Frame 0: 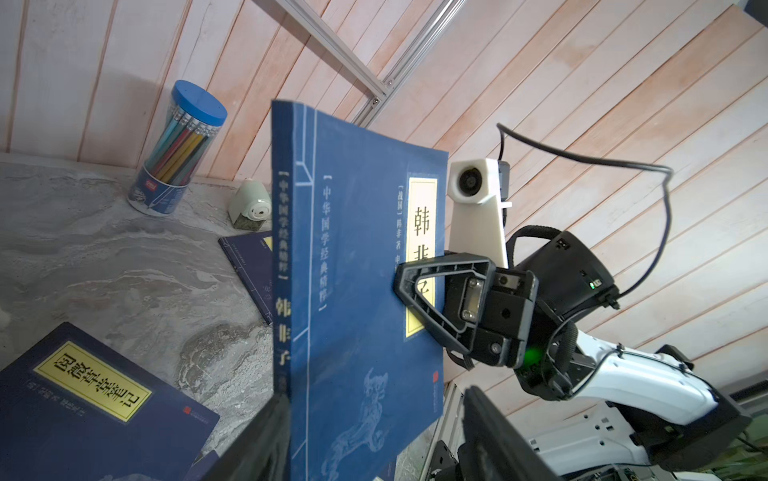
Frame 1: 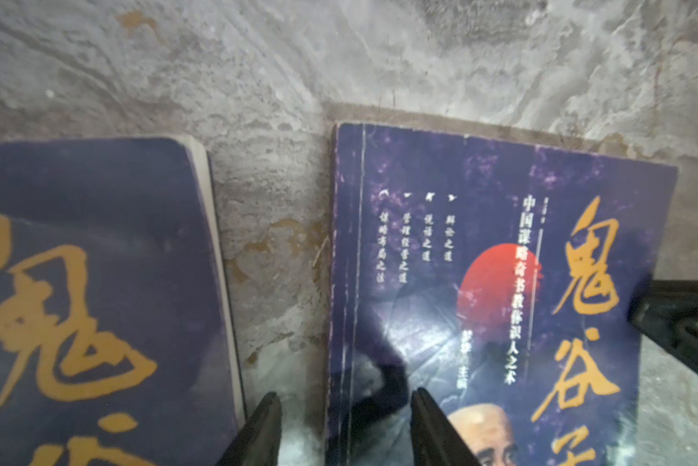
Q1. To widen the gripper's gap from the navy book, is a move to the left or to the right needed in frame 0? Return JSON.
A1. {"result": "right"}

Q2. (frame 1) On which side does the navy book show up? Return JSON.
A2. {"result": "right"}

